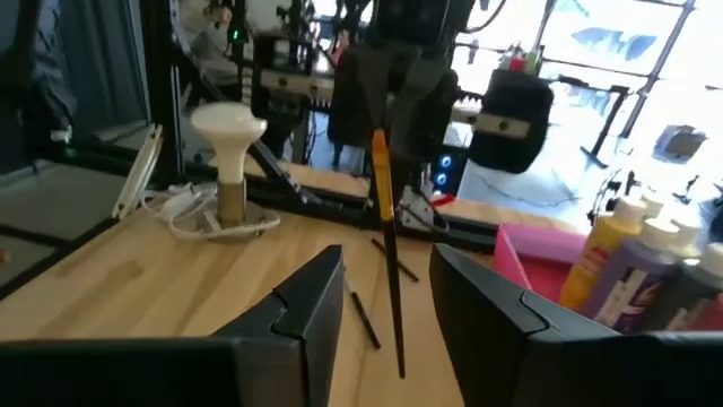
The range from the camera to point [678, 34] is 3.427 meters.
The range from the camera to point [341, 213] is 0.591 meters.
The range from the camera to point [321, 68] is 0.238 meters.
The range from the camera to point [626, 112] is 3.768 meters.
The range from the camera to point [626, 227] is 0.407 meters.
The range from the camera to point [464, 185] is 2.857 meters.
